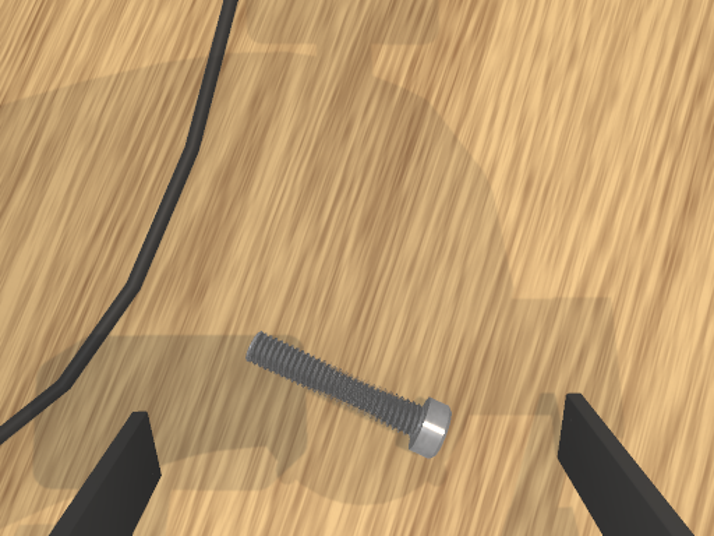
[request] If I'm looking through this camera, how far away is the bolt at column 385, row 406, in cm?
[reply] 10cm
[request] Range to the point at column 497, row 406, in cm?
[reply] 11cm
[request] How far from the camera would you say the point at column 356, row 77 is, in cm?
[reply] 13cm
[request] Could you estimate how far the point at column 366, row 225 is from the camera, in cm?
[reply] 12cm
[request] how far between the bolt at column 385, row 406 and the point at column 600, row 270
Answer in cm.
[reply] 6cm
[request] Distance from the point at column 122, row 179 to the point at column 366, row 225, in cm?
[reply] 7cm
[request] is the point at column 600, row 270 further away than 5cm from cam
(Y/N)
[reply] Y
